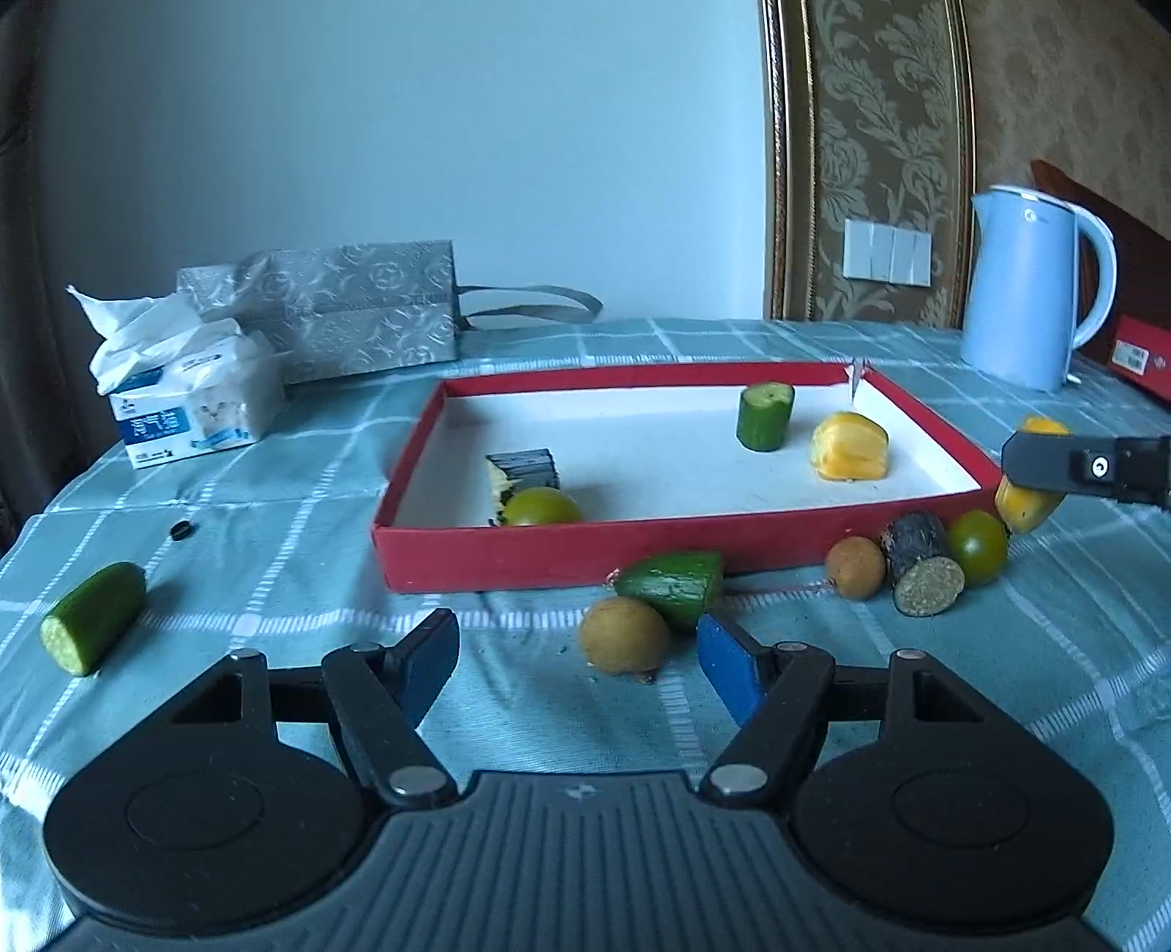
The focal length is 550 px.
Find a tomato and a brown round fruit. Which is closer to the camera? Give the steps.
Tomato: at (540, 507), depth ≈ 22.2 cm
Brown round fruit: at (624, 634), depth ≈ 17.5 cm
Comparison: 17.5 < 22.2
Closer to the camera: brown round fruit
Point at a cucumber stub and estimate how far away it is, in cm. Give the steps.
Location: (763, 417)
Edge pixels: (761, 452), (769, 382)
Size in the image = √((769 − 761)² + (452 − 382)²) = 70 px
Physical size ≈ 4.3 cm
Depth = focal length × physical size / size in the image = 550 × 4.3 / 70 = 33.8 cm
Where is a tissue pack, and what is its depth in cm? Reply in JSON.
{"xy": [191, 396], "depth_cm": 32.9}
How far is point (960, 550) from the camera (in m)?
0.199
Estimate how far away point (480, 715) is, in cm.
16.9
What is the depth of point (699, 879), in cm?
4.4
